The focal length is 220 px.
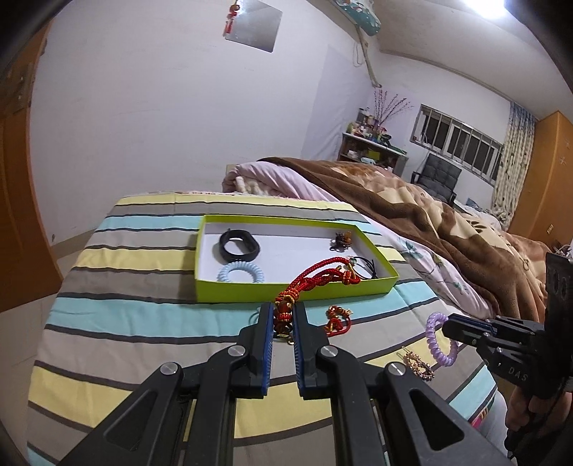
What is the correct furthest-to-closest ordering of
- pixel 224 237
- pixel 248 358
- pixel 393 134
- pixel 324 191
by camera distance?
pixel 393 134 > pixel 324 191 > pixel 224 237 > pixel 248 358

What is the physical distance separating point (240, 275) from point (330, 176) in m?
0.620

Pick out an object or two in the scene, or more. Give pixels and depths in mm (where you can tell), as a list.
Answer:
- small brown charm [342, 239]: 378 mm
- pale blue coil tie [241, 274]
- red cord bracelet [315, 278]
- black band [239, 247]
- striped cloth [143, 312]: 197 mm
- brown blanket [430, 215]: 765 mm

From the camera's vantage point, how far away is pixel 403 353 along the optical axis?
222mm

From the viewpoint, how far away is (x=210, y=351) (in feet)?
0.611

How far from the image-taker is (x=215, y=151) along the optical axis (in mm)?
1287

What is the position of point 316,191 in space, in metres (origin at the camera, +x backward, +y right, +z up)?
(-0.677, 0.104, 0.188)

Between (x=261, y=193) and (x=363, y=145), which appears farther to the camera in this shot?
(x=363, y=145)

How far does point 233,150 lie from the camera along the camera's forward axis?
54.33 inches

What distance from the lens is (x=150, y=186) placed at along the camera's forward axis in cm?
108.5

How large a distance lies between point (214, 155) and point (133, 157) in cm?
54.6

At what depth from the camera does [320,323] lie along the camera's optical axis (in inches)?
9.63

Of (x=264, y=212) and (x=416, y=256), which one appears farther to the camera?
(x=416, y=256)

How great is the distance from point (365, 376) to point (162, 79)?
134.6 cm

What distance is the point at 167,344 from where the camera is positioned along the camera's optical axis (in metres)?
0.179

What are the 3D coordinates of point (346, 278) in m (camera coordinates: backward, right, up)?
(-0.136, 0.040, -0.018)

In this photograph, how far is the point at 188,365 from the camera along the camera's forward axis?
6.71 inches

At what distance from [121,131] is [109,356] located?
1.162 m
